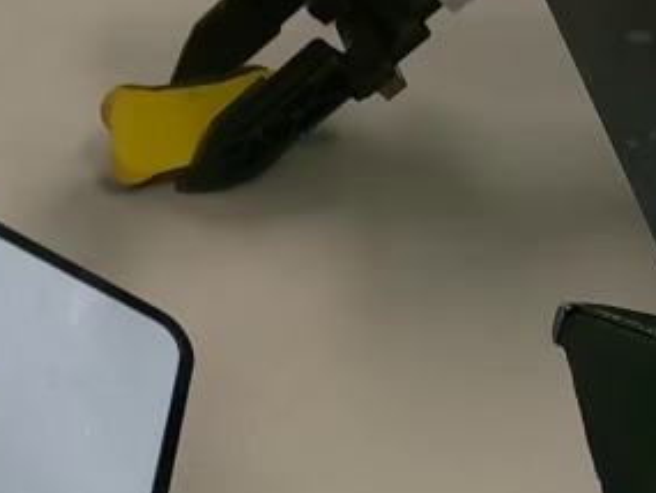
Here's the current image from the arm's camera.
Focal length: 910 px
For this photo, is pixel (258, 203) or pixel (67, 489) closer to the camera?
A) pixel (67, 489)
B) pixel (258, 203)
A) pixel (67, 489)
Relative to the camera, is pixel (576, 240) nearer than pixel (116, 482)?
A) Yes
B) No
B) No
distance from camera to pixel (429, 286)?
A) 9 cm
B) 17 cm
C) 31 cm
C) 31 cm
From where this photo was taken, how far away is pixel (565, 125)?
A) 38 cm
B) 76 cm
A) 38 cm
